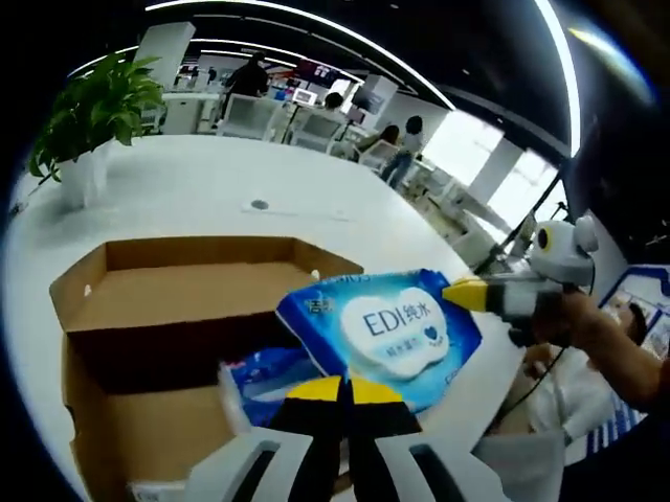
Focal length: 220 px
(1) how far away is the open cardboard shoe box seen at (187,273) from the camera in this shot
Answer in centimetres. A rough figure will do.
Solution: 22 cm
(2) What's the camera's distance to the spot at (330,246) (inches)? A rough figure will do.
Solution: 18 in
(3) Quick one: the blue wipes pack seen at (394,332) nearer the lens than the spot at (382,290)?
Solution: yes
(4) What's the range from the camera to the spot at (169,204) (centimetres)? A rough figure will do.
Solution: 32 cm
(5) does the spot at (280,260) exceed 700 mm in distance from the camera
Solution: no
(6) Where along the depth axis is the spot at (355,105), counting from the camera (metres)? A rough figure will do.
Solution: 2.57 m
